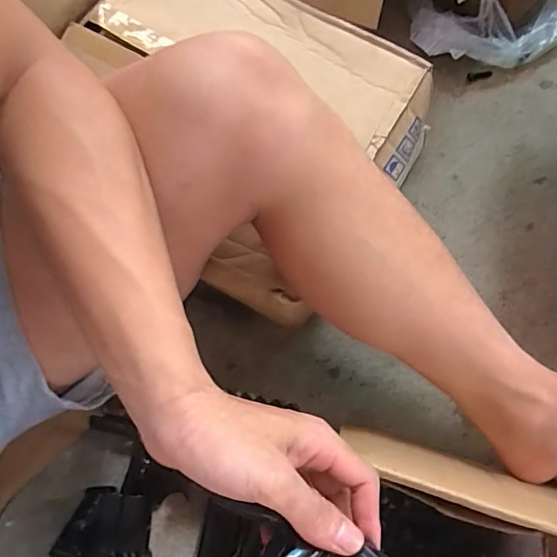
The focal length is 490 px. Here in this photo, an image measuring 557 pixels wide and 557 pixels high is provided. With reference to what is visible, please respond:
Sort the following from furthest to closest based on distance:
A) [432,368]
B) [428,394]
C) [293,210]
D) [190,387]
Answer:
1. [428,394]
2. [432,368]
3. [293,210]
4. [190,387]

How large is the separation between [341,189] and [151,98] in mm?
141

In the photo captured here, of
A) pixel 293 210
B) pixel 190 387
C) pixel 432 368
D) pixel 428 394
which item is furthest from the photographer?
pixel 428 394

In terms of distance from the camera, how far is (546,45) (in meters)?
0.55

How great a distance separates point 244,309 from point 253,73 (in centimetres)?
28.4

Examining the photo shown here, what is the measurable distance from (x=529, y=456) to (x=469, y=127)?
0.38 meters

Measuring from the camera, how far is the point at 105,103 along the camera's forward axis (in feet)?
1.05

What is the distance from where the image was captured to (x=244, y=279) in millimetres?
442

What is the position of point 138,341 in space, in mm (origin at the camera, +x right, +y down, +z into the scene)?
(-74, 35, 283)

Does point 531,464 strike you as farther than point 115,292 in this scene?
Yes

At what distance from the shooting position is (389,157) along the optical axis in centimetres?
45.9

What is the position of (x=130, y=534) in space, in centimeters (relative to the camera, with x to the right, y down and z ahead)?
(-14.0, 25.3, 50.6)

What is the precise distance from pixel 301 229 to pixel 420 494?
0.24m

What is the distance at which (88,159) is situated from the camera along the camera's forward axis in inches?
11.93

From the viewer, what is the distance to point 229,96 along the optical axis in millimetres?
324

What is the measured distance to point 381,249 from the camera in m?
0.36

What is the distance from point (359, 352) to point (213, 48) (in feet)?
1.09

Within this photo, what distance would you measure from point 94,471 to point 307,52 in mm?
483

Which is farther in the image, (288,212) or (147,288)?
(288,212)

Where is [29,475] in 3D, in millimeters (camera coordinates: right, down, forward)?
(-253, 207, 556)

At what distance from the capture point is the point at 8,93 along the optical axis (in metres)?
0.29

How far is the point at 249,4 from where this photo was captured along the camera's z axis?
0.51 m

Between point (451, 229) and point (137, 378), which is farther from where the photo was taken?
point (451, 229)
